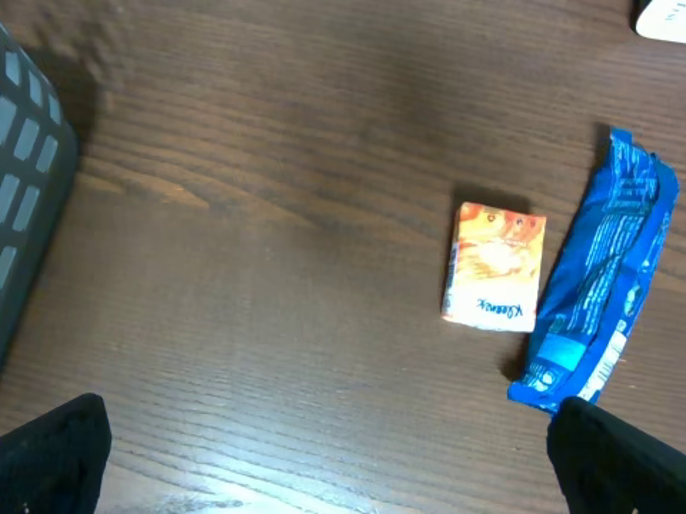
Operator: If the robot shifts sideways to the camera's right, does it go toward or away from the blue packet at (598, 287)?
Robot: toward
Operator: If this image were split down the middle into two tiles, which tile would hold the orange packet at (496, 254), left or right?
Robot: right
